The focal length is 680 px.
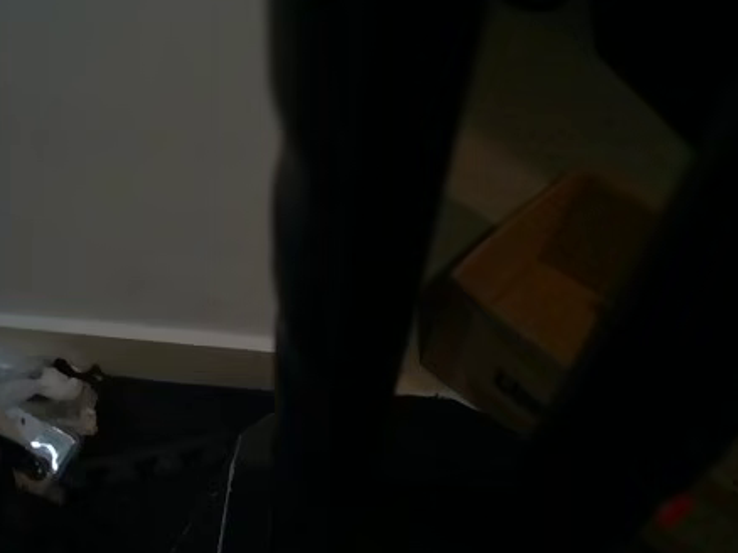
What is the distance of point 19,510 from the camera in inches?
25.56

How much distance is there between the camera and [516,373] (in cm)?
76.8

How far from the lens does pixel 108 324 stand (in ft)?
2.493

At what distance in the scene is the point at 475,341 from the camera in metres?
0.791

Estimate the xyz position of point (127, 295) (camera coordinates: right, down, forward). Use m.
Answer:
(-0.265, 0.021, 0.722)

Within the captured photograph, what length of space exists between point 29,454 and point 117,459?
3.79 inches

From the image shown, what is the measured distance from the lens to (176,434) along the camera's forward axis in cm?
77.8

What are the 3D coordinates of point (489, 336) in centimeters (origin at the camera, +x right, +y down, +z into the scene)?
(13.0, 6.7, 76.8)

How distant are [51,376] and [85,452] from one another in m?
0.099

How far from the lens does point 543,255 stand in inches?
40.49

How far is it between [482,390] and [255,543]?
784 millimetres

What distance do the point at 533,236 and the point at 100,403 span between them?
0.603 metres

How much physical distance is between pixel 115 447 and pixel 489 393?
44.4cm

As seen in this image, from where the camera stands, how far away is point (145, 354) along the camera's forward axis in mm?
784

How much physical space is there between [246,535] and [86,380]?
2.618ft

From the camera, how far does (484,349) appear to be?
78.8 centimetres

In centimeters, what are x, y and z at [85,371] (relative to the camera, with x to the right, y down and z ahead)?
(-34.7, 11.6, 79.6)

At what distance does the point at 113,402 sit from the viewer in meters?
0.793
